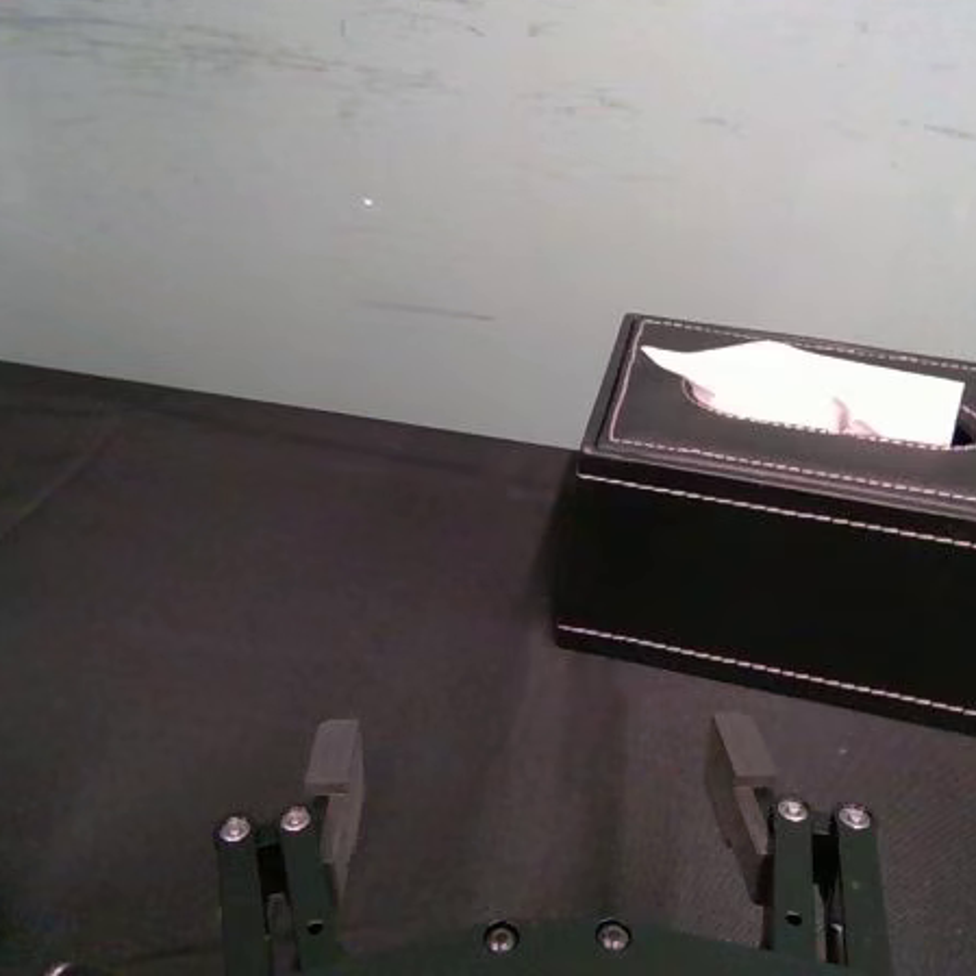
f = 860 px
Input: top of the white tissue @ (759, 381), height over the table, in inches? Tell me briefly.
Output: Its top is 4 inches up.
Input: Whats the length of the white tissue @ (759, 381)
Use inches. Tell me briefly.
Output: It comes to about 4 inches.
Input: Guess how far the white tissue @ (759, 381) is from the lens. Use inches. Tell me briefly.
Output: 13 inches or so.
